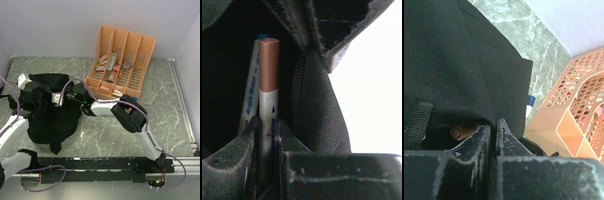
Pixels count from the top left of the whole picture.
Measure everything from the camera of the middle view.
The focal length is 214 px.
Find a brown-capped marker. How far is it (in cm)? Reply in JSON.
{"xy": [268, 58], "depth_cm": 11.9}
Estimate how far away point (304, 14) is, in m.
0.072
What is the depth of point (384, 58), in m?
0.421
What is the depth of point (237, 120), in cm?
15.8
